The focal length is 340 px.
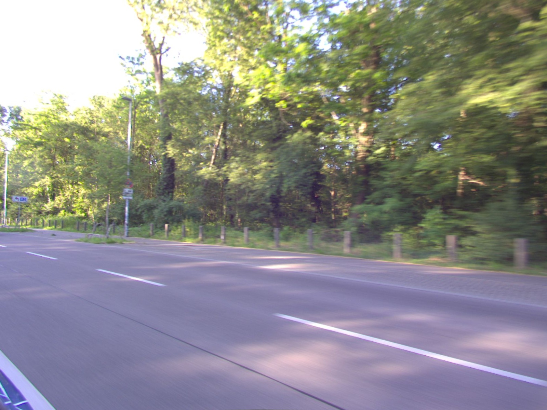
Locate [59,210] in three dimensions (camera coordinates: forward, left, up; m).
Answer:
(43.56, 27.77, -0.67)

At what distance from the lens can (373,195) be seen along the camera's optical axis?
17.4 m

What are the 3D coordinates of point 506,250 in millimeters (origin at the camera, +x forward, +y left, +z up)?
(10026, -6701, -1267)

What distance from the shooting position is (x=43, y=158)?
42705 mm

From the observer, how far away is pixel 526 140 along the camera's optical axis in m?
10.6

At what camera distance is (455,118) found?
348 inches

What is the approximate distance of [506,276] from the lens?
830 centimetres

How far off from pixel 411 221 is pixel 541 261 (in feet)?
14.8

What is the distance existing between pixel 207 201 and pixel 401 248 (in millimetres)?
18726

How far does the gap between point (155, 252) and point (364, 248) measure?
7.95m

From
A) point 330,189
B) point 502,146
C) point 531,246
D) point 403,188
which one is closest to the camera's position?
point 531,246

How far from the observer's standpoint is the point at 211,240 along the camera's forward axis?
691 inches

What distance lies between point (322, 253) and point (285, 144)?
9.19 metres

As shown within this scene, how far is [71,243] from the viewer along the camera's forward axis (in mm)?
16869

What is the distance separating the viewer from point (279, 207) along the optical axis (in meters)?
21.3

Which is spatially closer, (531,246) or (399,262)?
(531,246)

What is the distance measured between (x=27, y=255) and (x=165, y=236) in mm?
8662

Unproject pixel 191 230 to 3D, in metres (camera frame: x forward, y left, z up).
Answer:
(19.98, 4.82, -1.49)

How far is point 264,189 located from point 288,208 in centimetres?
375

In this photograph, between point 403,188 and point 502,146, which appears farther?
point 403,188

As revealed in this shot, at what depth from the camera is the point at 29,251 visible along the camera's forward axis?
1296cm

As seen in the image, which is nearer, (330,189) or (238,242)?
(238,242)

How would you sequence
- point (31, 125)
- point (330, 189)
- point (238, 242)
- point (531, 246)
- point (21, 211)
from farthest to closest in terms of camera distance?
point (31, 125) > point (21, 211) > point (330, 189) > point (238, 242) > point (531, 246)
